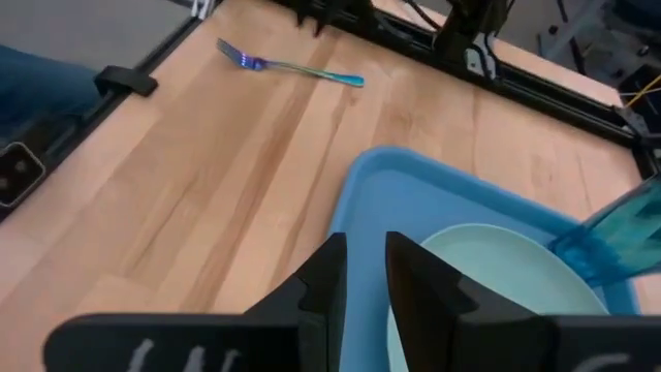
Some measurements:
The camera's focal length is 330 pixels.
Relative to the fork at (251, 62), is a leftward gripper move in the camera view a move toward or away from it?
Toward.

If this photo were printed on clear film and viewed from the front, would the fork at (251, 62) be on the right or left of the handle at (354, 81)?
Left.

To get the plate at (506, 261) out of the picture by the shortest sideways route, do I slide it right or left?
Right.

